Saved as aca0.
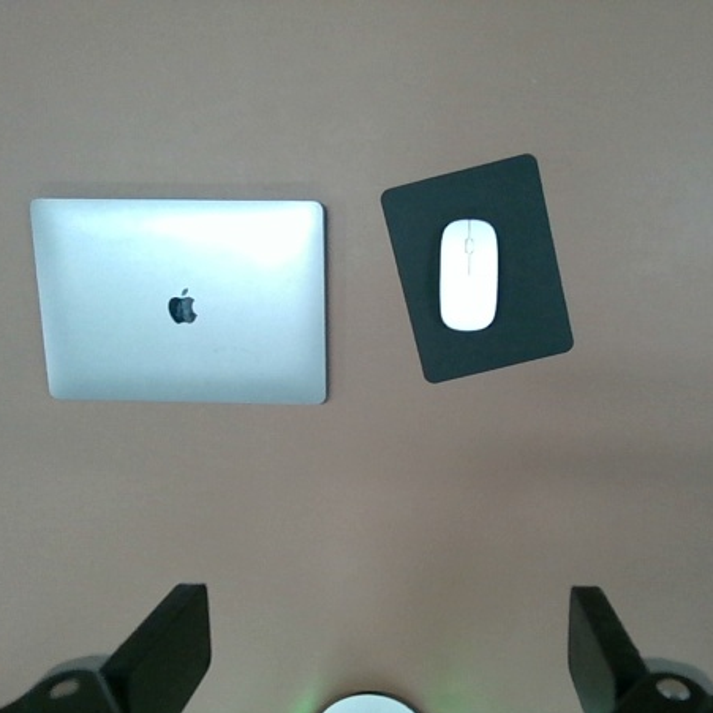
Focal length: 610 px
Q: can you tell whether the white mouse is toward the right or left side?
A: right
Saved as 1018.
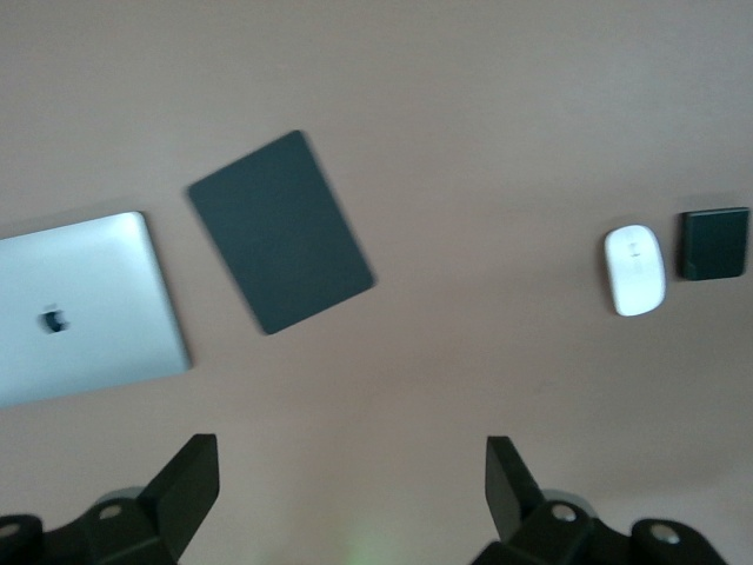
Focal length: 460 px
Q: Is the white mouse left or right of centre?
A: right
